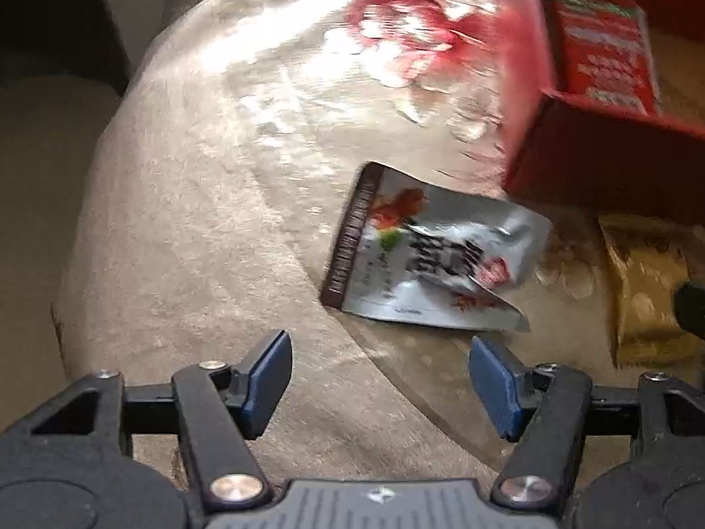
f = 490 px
<question>What displacement of the silver snack pouch at <418, 253>, in camera-frame left/right, up/down and forward/back, would make it coincide with the red box at <576, 151>? Give it in meters. No need to be exact.</question>
<answer>0.07 to the right / 0.04 up / 0.01 back</answer>
<question>If the fingers spread to 0.04 metres, is the silver snack pouch too wide for them?</question>
<answer>yes</answer>
